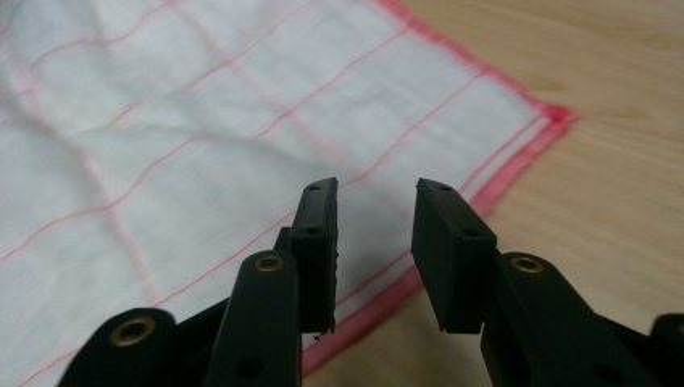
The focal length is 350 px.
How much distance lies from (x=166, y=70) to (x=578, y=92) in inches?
8.03

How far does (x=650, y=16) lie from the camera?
0.643ft

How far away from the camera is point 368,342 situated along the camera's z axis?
11.4cm

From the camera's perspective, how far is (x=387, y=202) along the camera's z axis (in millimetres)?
140

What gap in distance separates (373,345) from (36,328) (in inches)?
4.42

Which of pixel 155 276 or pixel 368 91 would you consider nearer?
pixel 155 276

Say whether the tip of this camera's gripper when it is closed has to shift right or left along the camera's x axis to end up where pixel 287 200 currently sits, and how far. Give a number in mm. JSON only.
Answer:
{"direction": "left", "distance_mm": 30}

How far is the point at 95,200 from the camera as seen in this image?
0.460ft

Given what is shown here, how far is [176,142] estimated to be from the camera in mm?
155

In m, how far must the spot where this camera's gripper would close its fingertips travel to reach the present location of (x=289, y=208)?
0.039

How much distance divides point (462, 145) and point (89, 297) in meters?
0.155

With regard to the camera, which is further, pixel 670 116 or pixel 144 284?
pixel 670 116

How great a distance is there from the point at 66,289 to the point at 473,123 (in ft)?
0.571

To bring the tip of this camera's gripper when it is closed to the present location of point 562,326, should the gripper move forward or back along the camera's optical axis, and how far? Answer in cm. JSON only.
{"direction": "back", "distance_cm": 5.9}

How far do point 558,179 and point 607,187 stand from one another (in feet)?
0.063

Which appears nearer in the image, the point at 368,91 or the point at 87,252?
the point at 87,252

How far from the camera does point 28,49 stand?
187 millimetres

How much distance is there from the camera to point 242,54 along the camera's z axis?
183 millimetres

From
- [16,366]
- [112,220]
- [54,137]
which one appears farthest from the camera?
[54,137]

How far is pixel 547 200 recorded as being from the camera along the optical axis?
0.457 ft

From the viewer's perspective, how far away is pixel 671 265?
12.6 centimetres

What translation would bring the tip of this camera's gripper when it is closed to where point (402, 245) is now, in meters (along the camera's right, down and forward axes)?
(0.014, 0.013, 0.018)

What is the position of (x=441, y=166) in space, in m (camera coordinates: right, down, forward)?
(0.042, -0.011, 0.148)

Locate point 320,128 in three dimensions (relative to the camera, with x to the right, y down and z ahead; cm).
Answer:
(-1.0, -2.9, 15.8)

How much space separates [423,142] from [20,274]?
16.3cm

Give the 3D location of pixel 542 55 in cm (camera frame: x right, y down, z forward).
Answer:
(10.5, -7.2, 18.1)

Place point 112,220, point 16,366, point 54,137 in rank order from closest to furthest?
point 16,366
point 112,220
point 54,137
